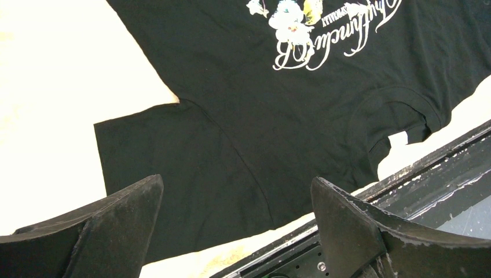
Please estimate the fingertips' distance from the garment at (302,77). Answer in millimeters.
Roughly 244 mm
